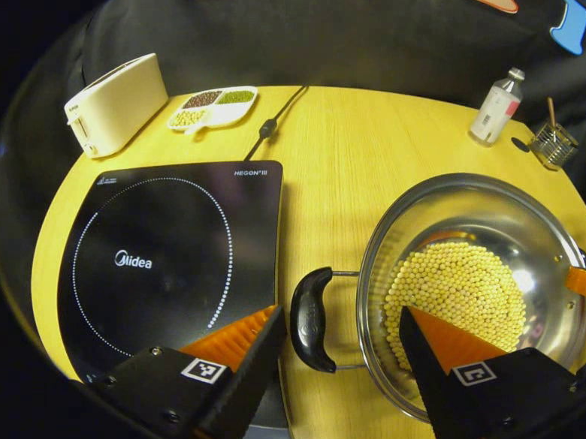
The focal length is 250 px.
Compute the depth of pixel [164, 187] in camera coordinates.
From the lens, pixel [164, 187] is about 23.3 centimeters away.

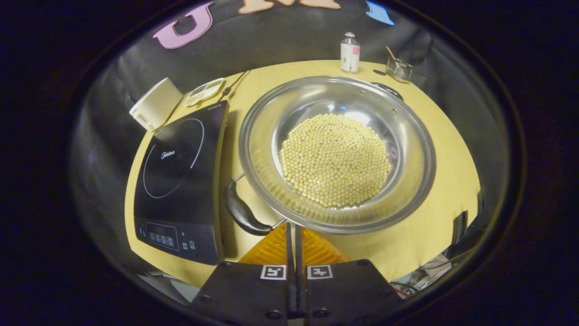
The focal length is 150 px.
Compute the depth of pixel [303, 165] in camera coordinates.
From the lens, pixel [303, 165] is about 21.7 centimeters away.

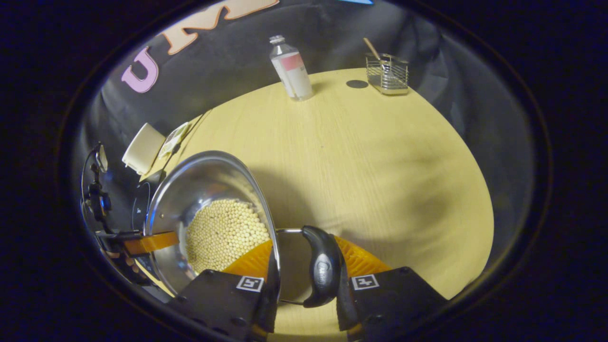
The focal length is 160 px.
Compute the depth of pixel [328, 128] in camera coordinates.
From the lens, pixel [328, 128] is about 25.2 centimeters away.

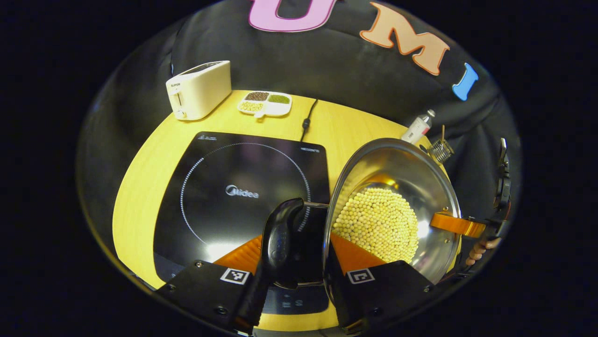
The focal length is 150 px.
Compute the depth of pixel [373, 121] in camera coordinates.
From the lens, pixel [373, 121] is about 49.5 centimeters away.

